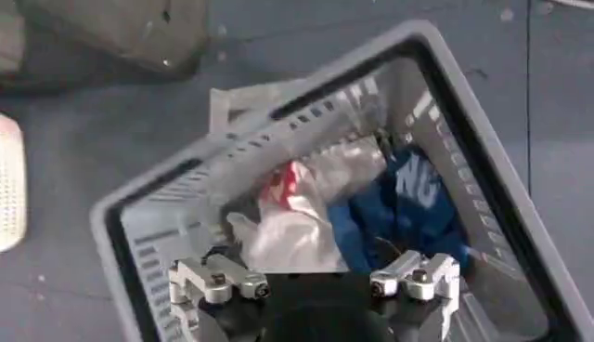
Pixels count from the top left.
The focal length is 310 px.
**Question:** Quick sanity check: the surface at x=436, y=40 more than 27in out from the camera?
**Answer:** No

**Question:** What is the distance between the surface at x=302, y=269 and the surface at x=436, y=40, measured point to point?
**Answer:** About 17.2in

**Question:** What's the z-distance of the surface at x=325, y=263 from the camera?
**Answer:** About 22.5in

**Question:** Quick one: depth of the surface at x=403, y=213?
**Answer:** About 20.8in

